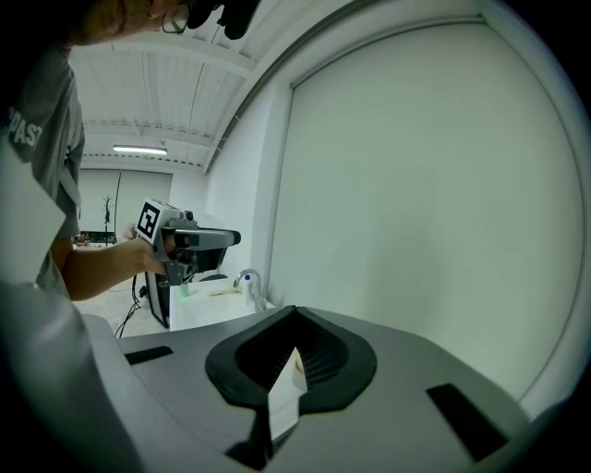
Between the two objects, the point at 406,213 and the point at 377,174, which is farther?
the point at 377,174

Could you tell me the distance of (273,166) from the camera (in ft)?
2.860

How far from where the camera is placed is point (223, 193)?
1485 mm

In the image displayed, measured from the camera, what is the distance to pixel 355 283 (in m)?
0.522

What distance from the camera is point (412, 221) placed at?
38.2cm

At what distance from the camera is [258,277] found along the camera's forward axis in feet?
2.102

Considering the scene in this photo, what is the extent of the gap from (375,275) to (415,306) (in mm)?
176

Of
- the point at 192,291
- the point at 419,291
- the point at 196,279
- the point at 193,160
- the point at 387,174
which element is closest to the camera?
the point at 419,291

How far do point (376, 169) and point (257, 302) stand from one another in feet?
2.585

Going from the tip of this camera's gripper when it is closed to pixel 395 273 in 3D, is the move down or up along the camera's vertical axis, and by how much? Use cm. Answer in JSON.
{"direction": "down", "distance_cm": 7.9}

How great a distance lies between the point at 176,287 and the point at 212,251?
765mm

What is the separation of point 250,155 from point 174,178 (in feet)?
11.379

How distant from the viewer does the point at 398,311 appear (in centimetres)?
39.0

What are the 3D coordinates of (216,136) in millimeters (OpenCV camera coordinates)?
(-1237, -1528, 1711)

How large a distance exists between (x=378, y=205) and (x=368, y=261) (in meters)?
0.213

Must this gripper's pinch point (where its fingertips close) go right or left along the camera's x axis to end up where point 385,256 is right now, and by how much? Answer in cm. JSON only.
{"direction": "right", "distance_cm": 32.0}

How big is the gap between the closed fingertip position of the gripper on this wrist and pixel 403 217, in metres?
0.485

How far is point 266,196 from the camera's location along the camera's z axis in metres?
0.868

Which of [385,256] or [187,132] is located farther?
[187,132]

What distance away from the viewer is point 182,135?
5.373 ft

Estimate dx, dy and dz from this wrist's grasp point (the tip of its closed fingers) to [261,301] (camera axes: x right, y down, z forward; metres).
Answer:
(-0.166, 0.272, 0.531)

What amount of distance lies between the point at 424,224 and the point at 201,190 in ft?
14.063

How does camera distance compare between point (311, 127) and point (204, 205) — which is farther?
point (204, 205)

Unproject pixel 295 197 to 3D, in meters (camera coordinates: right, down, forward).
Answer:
(-0.006, -0.221, 0.789)

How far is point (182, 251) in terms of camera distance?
20.5cm

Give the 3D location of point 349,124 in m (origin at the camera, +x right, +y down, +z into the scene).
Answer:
(0.251, -0.532, 0.542)

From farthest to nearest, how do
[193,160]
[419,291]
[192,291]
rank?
[193,160]
[192,291]
[419,291]
